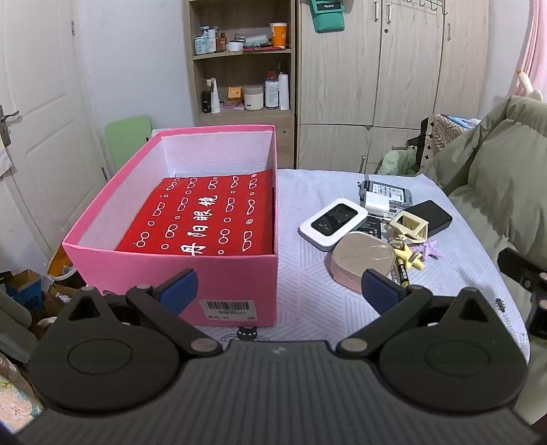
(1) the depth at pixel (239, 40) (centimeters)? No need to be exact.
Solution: Depth: 104cm.
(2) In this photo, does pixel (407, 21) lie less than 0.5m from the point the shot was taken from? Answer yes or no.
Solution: no
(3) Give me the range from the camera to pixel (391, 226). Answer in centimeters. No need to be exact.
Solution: Its depth is about 34cm.
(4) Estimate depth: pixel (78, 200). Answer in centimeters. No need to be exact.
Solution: Somewhere near 126cm.
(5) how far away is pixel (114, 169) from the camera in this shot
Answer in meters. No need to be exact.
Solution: Pixel (114, 169) sits about 1.62m away.
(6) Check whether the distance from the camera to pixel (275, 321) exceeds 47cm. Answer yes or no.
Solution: no
